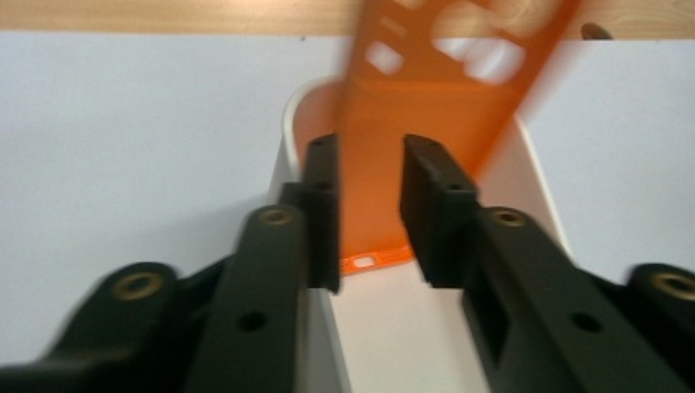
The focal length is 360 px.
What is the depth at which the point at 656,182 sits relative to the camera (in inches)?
12.20

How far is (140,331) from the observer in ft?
0.172

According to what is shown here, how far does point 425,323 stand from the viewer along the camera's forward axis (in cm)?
20.0

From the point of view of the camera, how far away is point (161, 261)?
0.168 meters

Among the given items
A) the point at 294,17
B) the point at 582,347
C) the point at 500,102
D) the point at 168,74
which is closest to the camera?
the point at 582,347

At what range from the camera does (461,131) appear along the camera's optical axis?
0.453 feet

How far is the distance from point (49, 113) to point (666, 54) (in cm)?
54.1

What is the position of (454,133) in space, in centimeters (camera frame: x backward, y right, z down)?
(-13.8, 4.2, -2.5)

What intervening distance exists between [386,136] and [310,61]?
0.127m

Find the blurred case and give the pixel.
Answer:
(426,90)

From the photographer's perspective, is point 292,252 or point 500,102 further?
point 500,102

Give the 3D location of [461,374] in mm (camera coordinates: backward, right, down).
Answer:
(-197, 63, 99)

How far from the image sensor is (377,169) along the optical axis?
5.57 inches

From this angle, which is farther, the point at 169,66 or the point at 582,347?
the point at 169,66

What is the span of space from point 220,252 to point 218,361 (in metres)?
0.138

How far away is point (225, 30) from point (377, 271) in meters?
0.188

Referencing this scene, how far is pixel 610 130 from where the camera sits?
310mm

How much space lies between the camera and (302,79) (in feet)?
0.737
